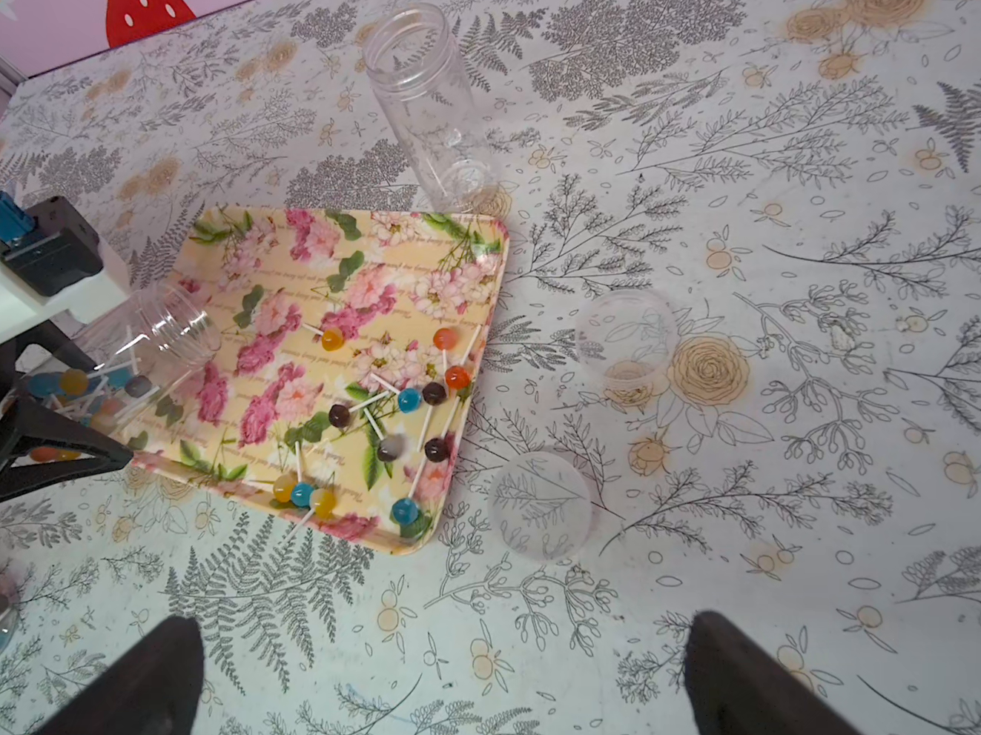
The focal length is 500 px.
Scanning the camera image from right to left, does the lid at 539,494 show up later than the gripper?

no

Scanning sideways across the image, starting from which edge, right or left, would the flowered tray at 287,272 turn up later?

right

